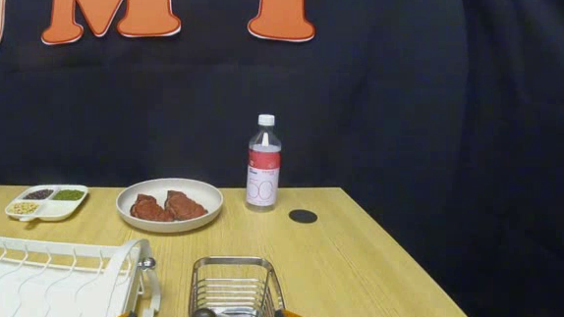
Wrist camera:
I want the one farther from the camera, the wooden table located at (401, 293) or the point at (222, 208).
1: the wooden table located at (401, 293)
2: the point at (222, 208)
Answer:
2
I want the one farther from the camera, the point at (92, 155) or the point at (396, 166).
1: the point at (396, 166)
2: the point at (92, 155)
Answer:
1
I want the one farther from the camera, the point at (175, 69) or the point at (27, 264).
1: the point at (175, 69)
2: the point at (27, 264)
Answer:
1
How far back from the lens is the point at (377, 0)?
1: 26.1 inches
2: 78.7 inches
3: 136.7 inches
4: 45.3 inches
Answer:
1
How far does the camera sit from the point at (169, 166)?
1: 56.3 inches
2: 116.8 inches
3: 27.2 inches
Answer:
3
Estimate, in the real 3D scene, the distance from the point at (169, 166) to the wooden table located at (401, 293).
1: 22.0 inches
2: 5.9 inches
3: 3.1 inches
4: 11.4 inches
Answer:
1
